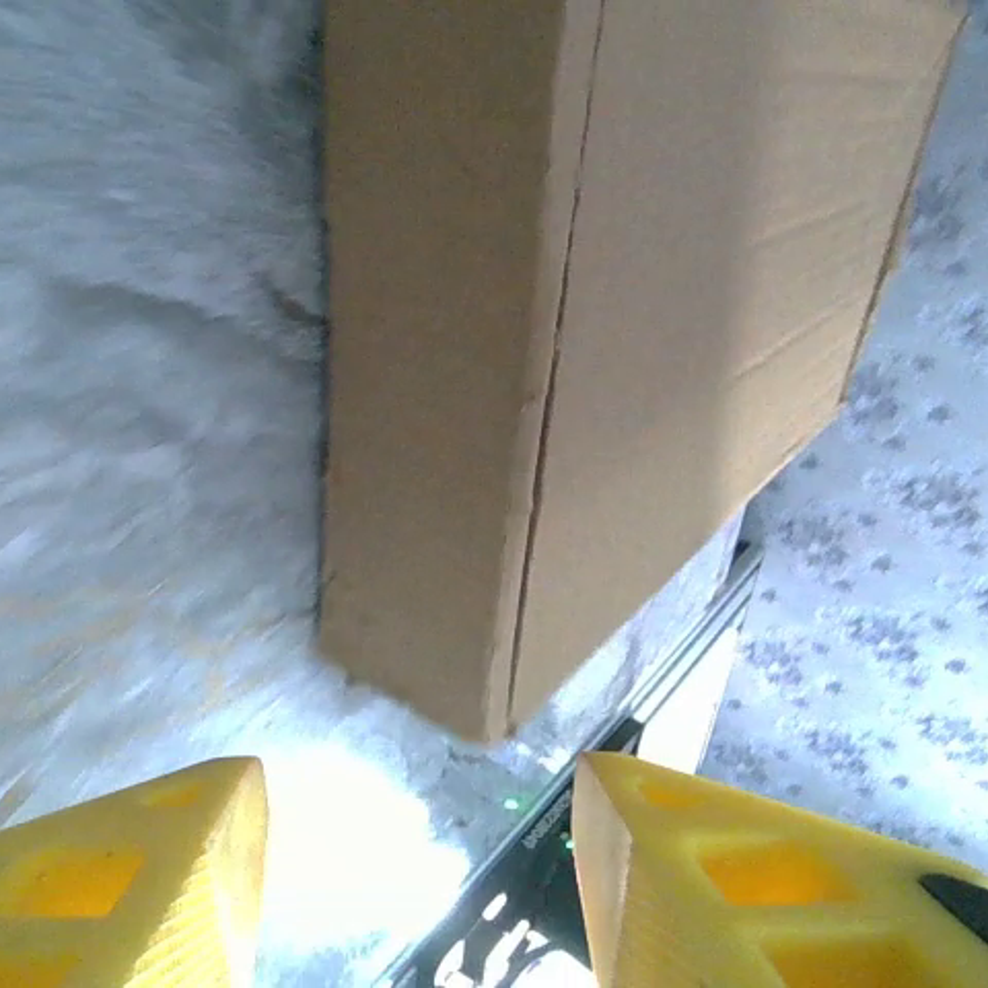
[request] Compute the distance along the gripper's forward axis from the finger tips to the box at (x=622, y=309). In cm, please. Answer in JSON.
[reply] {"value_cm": 8.8}
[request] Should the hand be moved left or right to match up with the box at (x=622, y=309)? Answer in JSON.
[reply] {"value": "right"}
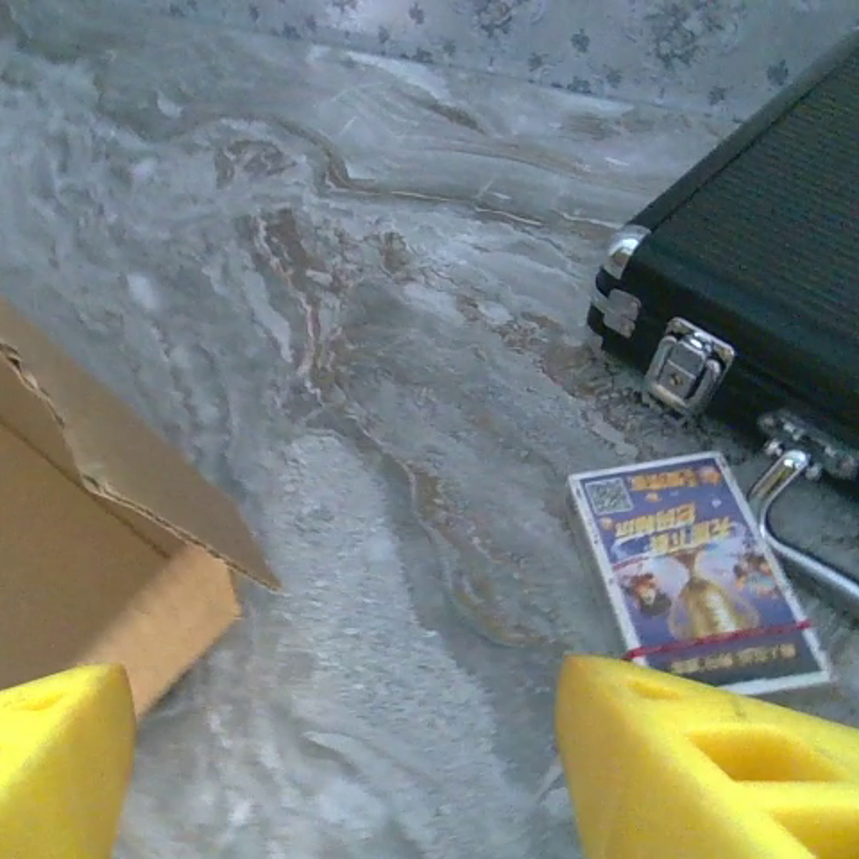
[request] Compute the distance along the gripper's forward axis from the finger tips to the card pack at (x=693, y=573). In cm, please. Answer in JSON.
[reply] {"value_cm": 12.7}
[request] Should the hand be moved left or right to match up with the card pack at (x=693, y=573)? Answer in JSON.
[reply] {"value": "right"}
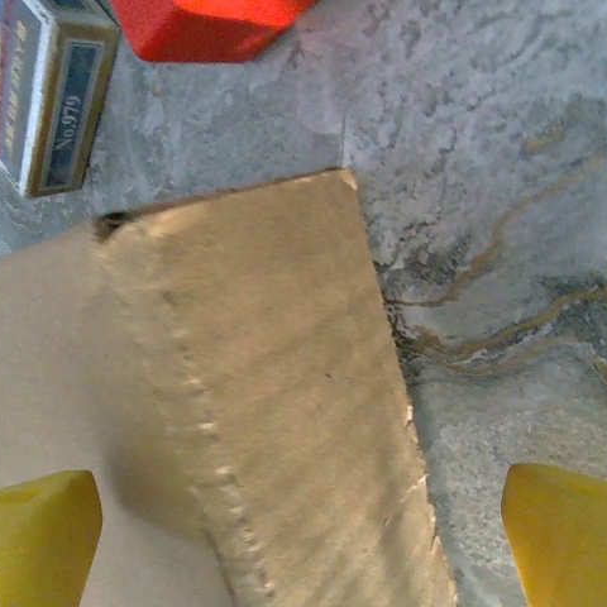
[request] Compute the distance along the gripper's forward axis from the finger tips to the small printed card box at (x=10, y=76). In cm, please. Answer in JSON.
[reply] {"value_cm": 7.9}
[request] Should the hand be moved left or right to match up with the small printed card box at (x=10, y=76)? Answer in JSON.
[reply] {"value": "left"}
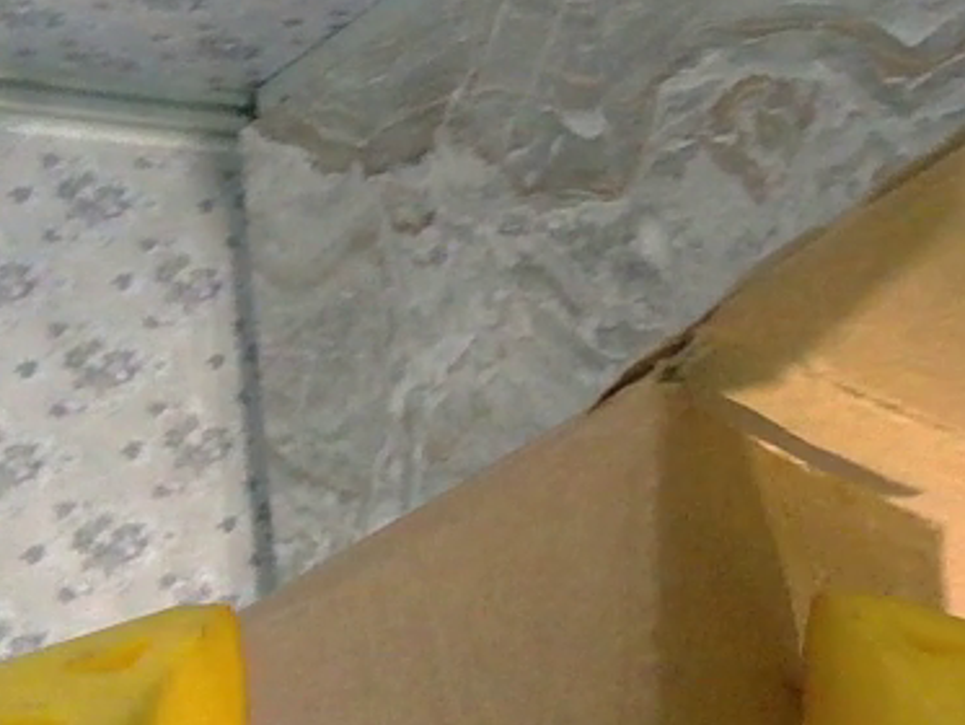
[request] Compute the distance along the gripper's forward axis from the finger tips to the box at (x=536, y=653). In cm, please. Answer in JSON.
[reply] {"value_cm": 0.6}
